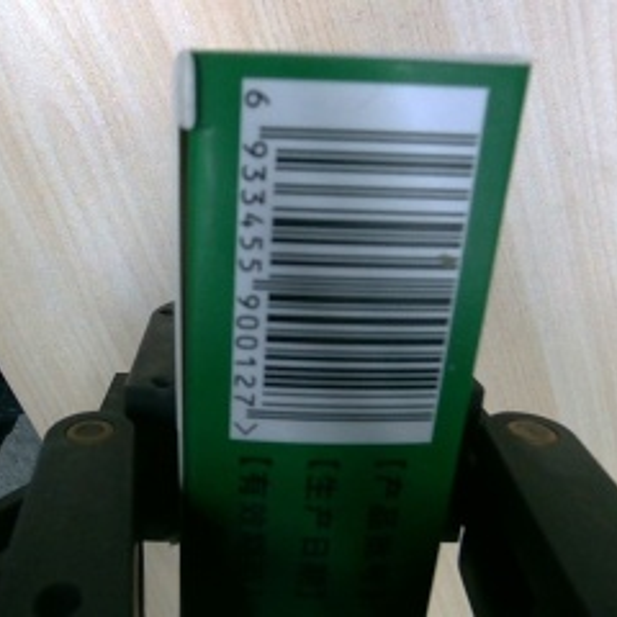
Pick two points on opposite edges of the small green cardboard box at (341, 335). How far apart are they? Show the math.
Real span ≈ 3.4 cm
Endpoints: (178, 333), (476, 337)
Span in the image = √((476 − 178)² + (337 − 333)²) = 298 px
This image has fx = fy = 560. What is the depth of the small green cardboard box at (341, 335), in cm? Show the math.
Depth = focal length × real span ÷ span in the image = 560 × 3.4 ÷ 298 = 6.4 cm
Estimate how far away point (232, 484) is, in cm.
6.9
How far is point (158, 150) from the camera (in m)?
0.18
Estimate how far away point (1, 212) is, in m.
0.19
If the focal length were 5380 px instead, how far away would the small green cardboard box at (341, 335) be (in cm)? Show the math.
Depth = focal length × real span ÷ span in the image = 5380 × 3.4 ÷ 298 = 61.4 cm
